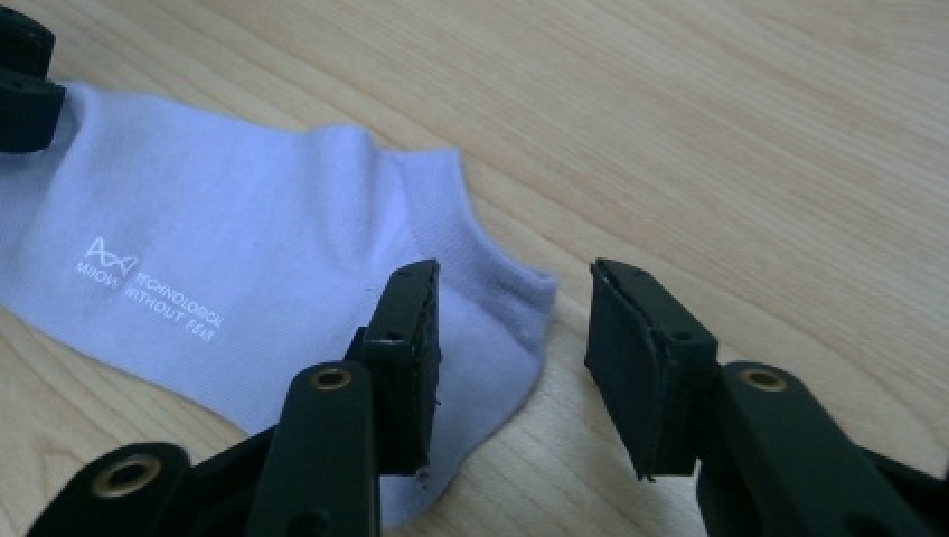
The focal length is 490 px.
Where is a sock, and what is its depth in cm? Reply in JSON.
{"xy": [209, 233], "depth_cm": 13.8}
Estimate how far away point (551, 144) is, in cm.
14.6
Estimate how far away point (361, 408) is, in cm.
6.2
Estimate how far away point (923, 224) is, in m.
0.124
